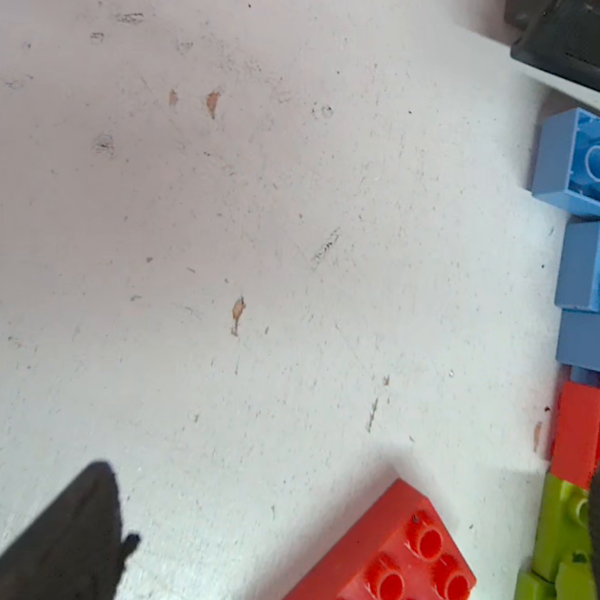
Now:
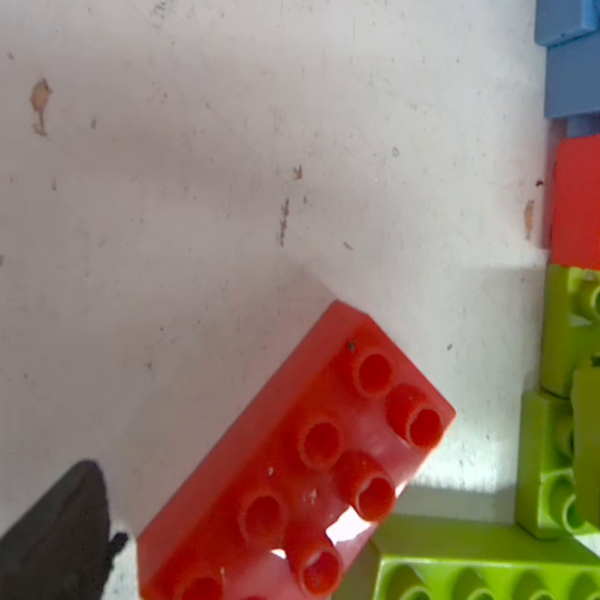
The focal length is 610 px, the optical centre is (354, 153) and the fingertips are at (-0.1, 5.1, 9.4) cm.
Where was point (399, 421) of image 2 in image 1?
[440, 582]
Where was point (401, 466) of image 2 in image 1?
out of view
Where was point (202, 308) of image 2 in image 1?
[312, 471]
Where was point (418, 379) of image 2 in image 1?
[454, 550]
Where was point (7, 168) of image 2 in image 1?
[210, 354]
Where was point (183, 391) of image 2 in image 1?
[292, 530]
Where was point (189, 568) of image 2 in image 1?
out of view
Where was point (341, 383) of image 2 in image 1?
[407, 547]
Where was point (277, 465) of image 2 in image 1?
[360, 599]
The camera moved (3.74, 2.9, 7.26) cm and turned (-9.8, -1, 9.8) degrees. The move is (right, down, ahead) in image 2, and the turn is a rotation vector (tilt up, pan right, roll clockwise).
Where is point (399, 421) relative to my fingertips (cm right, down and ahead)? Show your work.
In image 1: (440, 582)
Lens distortion: small
Without the rotation = (440, 582) rotated by (9.8, 1, -9.8) degrees = (499, 424)
Disparity in x = 499 - 399 = 100 px
Pixels from centre = 499 - 354 = 145 px
Depth = (focal length * move right - pixels from centre * move ahead) / disparity = (610 * 3.74 - 145 * 7.26) / 100 = (2281.4 - 1052.7) / 100 = 1228.7 / 100 = 12.3 cm
Right of the camera ≈ 0.9 cm
Down from the camera ≈ 5.1 cm
From the fingertips = (right, down, depth) - fingertips = (0.9, 5.1, 12.3) - (-0.1, 5.1, 9.4) = (1.0, 0.0, 2.9) cm
If I closed now, would that point be between the fingertips? no
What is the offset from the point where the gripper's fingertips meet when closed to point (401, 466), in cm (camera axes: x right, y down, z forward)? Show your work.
In image 1: out of view, so can't triangulate
Estimated depth ≈ 13.0 cm
Right of the camera ≈ 1.0 cm
Down from the camera ≈ 6.2 cm
From the fingertips = (right, down, depth) - fingertips = (1.0, 6.2, 13.0) - (-0.1, 5.1, 9.4) = (1.1, 1.1, 3.6) cm
If I closed now, would that point be between the fingertips? no
